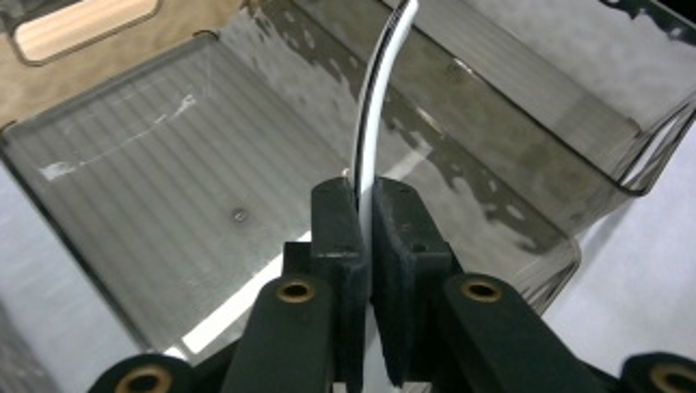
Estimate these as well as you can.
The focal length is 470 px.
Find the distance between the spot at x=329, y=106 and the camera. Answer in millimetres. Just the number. 271
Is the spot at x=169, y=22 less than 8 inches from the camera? no
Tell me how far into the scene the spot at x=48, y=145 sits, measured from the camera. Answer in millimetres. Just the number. 252
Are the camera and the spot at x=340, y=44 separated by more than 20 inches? no
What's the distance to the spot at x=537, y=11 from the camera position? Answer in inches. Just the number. 13.9
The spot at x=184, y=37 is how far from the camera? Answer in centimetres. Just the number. 30.2
